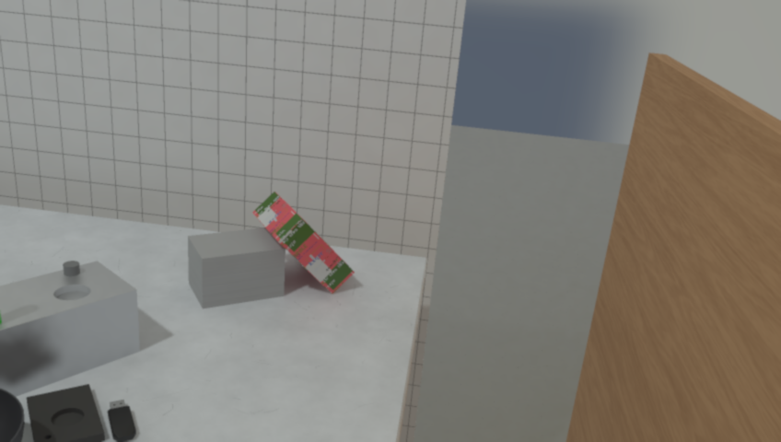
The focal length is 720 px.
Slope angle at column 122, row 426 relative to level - 1°
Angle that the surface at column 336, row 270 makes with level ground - 90°
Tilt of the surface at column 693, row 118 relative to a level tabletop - 90°
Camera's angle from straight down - 69°
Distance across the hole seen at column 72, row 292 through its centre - 3.2 centimeters
